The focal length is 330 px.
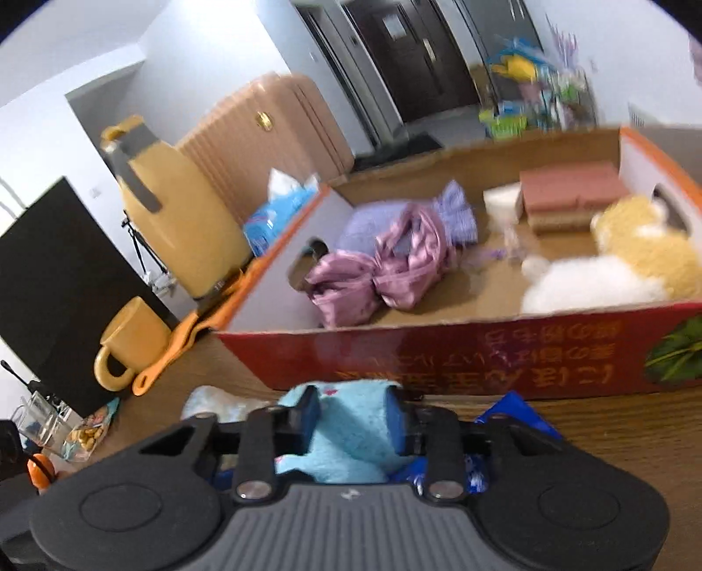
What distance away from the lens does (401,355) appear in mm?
157

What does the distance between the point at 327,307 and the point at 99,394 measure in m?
0.42

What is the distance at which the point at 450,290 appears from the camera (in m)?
0.24

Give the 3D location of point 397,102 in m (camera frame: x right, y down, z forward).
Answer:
(0.637, -2.998, 3.831)

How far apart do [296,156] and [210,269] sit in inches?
8.43

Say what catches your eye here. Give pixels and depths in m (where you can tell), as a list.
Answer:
- yellow-white plush (614, 259): 0.129 m
- yellow jug (175, 215): 0.405 m
- black box (57, 281)
- yellow mug (132, 343): 0.384 m

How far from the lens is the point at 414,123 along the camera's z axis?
13.050ft

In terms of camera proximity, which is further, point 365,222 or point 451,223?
point 365,222

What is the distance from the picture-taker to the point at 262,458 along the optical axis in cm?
6.7

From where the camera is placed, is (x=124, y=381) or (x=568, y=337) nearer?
(x=568, y=337)

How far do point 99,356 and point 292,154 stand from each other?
1.344ft

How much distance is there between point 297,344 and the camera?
18.1 cm

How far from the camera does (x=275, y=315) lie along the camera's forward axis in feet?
0.84

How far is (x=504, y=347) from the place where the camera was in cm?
12.8

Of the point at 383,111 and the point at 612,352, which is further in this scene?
the point at 383,111

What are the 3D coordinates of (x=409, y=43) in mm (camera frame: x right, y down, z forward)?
(748, -3597, 3113)

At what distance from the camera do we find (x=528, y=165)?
0.825 feet

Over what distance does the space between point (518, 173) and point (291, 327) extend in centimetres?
25.4
